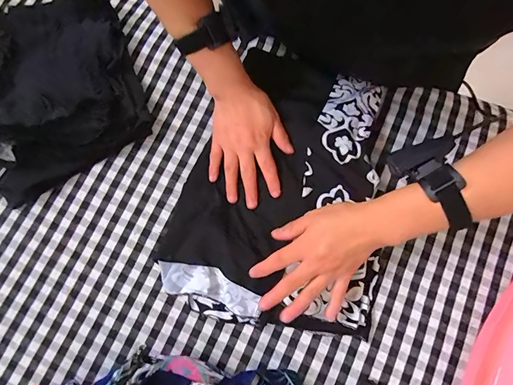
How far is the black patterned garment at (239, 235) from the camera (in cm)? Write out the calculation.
Edge pixels: (256, 46), (256, 323)
True size ≈ 38.0 cm
Size in pixels = 323 - 46 = 277 px
Focal length ≈ 340 px
Distance from the camera = focal length × true size / size in pixels = 340 × 38.0 / 277 = 46.6 cm
